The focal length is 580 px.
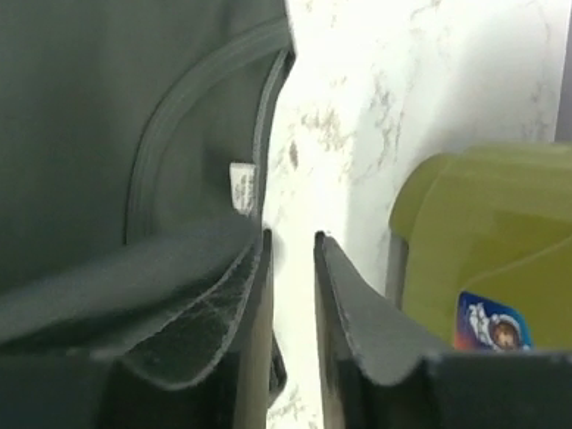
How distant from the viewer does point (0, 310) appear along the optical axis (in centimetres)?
22.2

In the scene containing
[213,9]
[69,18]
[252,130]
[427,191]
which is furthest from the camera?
[427,191]

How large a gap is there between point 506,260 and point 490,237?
16 millimetres

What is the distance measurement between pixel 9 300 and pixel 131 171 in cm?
6.9

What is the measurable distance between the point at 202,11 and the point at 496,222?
178 millimetres

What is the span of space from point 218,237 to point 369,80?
130 mm

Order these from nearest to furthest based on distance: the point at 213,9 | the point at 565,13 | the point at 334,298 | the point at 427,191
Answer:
the point at 334,298 < the point at 213,9 < the point at 427,191 < the point at 565,13

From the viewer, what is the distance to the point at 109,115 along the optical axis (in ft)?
0.78

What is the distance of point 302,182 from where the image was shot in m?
0.31

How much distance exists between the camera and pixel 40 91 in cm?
21.9

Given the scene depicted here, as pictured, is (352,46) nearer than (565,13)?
Yes

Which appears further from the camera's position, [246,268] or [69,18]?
[69,18]

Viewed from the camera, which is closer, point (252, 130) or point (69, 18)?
point (69, 18)

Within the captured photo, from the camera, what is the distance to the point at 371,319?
0.301ft

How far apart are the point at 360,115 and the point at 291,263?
0.09 m

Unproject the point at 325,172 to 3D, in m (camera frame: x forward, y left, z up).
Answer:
(0.318, -0.022, 0.024)

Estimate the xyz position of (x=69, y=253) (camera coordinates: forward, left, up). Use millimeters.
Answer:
(239, 89, -16)

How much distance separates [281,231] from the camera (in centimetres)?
30.7

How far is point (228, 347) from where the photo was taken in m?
0.08

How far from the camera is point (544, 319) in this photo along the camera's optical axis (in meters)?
0.26

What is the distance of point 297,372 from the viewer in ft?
1.10

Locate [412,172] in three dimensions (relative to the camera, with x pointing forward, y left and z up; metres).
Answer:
(0.362, -0.080, 0.027)

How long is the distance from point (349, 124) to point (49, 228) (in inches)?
6.62
